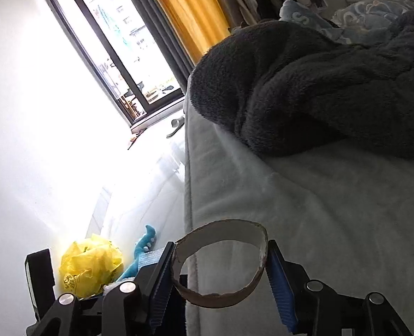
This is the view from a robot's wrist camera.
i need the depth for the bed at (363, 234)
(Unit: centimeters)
Roughly 15.7 centimeters.
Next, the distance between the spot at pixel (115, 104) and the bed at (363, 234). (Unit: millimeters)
Around 2371 millimeters, point to point.
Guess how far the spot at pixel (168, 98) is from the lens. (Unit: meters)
Depth: 2.216 meters.
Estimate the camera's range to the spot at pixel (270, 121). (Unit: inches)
It's about 9.8 inches away.
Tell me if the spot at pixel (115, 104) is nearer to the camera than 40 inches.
nope
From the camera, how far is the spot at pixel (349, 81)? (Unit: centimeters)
Approximately 19.4 centimeters.
